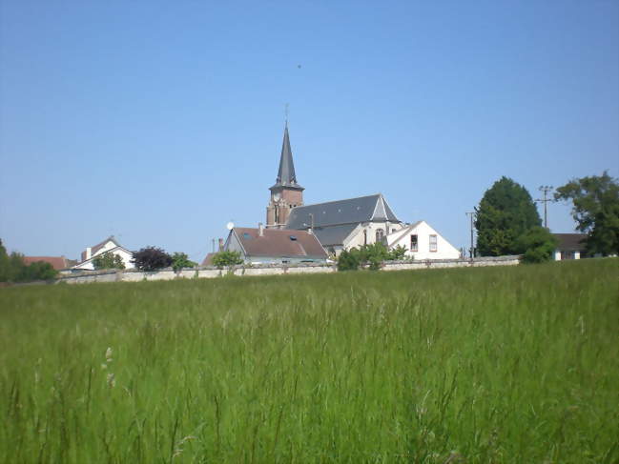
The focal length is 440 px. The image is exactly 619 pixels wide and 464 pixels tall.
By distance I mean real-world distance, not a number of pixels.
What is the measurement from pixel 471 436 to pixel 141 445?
50.9 inches

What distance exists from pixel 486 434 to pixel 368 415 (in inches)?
19.0

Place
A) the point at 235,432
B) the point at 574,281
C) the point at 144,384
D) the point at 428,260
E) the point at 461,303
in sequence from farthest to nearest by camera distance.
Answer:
the point at 428,260 → the point at 574,281 → the point at 461,303 → the point at 144,384 → the point at 235,432

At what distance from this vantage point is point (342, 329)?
321 centimetres

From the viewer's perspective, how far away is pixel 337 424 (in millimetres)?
1847

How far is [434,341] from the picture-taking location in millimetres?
2794

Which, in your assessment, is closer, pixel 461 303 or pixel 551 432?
pixel 551 432

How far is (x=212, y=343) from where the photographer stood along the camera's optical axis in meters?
2.88

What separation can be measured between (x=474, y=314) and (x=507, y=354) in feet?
3.39

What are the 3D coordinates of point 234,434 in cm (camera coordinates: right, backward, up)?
(-30, -173, -80)

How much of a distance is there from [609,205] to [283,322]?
51.6m

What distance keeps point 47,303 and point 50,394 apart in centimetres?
471

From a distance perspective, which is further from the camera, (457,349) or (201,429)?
(457,349)

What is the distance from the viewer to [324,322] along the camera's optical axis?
344 centimetres

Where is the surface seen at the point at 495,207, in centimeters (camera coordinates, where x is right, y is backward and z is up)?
(2048, -4807, 272)

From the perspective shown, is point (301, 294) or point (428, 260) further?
point (428, 260)

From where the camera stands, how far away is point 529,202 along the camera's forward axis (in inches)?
1929

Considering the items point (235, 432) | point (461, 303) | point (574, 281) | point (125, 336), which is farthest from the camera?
point (574, 281)

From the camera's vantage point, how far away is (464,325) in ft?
10.8

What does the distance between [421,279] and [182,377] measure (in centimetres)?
862

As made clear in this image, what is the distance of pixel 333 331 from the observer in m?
3.14

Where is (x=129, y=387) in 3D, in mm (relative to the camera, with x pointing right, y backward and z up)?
(-846, -2050, -730)

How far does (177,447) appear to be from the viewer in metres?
1.59
